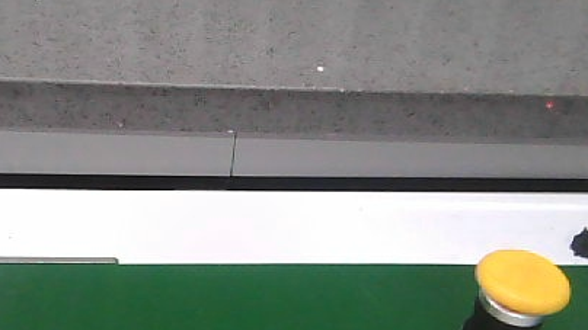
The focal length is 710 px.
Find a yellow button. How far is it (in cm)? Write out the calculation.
Location: (518, 279)
Opposite edges: (479, 282), (568, 282)
Apparent size = 568 - 479 = 89 px
Actual size ≈ 3.8 cm
Distance = focal length × actual size / apparent size = 710 × 3.8 / 89 = 30.3 cm
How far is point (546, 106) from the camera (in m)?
0.55
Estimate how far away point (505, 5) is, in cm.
66.8
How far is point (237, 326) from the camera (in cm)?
37.6
